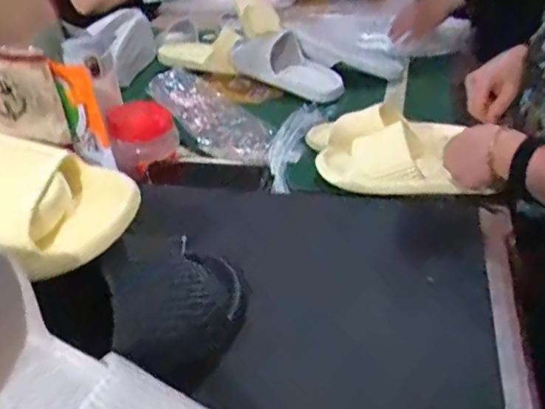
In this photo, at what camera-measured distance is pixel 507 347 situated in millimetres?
395

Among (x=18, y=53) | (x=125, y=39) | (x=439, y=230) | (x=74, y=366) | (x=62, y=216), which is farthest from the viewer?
(x=125, y=39)

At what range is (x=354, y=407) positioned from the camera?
0.521 m

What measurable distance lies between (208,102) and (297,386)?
0.789m

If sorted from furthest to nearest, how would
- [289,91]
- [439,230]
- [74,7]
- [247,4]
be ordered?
1. [74,7]
2. [247,4]
3. [289,91]
4. [439,230]

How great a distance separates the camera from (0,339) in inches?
12.79

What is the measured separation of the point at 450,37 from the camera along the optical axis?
1.799 m

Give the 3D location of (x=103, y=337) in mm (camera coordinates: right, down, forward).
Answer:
(-103, 81, 347)

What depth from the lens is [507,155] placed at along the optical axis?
717 mm

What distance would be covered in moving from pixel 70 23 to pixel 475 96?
1.627 metres

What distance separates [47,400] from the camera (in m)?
0.278

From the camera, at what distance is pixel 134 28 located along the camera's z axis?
4.767 feet

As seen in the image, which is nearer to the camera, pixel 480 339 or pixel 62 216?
pixel 62 216

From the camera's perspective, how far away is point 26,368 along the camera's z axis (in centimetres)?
29.6

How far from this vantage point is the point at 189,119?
1.136 m

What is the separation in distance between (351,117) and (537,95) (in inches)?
10.72

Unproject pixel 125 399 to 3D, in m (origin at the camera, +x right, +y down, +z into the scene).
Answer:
(-0.072, 0.095, 0.279)

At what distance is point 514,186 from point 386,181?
0.548ft

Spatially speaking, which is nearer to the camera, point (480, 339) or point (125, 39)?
point (480, 339)

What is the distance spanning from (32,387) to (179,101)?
37.10 inches

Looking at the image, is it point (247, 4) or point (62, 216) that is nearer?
point (62, 216)

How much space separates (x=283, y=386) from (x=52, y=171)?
0.988 ft

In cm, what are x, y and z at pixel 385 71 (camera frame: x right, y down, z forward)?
(26.6, -31.2, 133.6)
